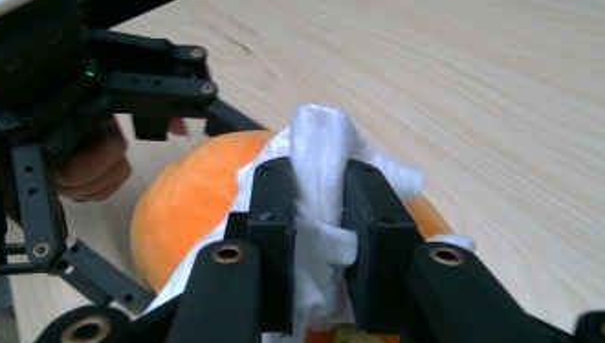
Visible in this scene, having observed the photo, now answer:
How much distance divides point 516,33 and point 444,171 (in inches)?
7.33

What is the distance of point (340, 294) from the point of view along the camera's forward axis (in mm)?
90

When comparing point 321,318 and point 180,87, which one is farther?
point 180,87

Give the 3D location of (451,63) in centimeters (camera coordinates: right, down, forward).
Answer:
(12.9, -9.4, 35.3)

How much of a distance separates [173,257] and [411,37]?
1.126 ft

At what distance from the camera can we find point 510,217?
24.4 cm

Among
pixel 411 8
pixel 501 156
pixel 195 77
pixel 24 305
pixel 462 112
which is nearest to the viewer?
pixel 195 77

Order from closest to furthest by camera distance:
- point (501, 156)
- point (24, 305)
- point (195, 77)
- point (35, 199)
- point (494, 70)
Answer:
point (35, 199) → point (195, 77) → point (24, 305) → point (501, 156) → point (494, 70)

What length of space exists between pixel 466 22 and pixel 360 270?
38.2 centimetres

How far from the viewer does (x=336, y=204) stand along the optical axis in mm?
97

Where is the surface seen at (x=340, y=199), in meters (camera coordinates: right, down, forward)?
(0.009, 0.007, 0.098)

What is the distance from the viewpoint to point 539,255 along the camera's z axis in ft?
0.742

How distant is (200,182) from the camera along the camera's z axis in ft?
0.406

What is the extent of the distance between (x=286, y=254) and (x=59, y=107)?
0.135 m

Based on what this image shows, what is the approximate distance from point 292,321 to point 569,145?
0.272 meters

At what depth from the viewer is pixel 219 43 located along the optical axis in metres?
0.429

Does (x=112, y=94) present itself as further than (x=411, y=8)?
No

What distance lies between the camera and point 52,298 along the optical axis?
239 mm

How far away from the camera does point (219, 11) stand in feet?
1.585

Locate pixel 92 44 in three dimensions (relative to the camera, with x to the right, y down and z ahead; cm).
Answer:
(-9.5, -5.8, 17.3)

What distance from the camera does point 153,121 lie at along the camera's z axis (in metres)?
0.200

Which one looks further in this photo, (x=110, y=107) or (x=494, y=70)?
(x=494, y=70)

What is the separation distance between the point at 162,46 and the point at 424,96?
21.8cm
